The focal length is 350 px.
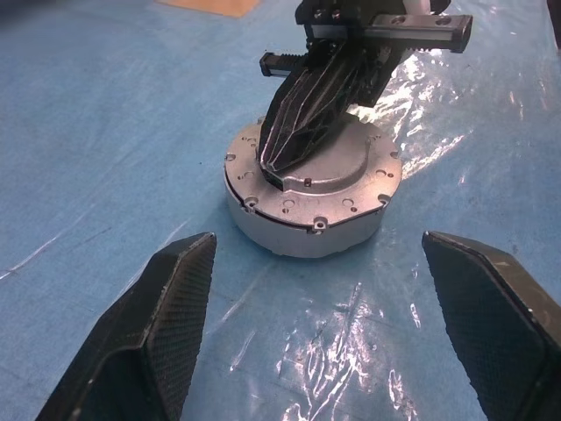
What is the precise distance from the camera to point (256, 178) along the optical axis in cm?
17.6

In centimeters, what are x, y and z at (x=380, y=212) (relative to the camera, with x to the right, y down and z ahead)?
(5.1, -0.1, 17.7)

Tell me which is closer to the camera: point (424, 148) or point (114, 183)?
point (114, 183)

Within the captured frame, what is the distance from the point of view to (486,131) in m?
0.268

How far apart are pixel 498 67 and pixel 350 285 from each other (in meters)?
0.313

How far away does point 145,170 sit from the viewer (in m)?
0.231

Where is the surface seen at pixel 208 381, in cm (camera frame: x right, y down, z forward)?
(-3.1, 7.1, 14.5)

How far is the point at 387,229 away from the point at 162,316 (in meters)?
0.159

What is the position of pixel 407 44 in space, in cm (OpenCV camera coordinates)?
(5.9, -8.0, 15.8)

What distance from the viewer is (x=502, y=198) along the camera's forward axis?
21.8 cm

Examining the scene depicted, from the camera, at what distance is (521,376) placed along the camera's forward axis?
6.2 centimetres

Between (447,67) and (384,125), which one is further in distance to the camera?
(447,67)

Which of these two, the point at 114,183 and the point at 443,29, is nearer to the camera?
the point at 443,29

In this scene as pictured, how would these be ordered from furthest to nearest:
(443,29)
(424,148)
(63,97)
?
(63,97)
(424,148)
(443,29)

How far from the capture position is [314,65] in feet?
0.550

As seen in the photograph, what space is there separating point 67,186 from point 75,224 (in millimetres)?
36

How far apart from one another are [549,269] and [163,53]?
362 millimetres

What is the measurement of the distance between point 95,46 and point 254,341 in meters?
0.346

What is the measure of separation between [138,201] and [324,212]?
11.9cm

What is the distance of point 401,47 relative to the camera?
0.533ft

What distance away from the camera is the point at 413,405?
13.9 centimetres

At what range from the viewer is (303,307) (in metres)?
0.167

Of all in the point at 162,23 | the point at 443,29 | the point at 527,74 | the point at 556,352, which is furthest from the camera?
the point at 162,23
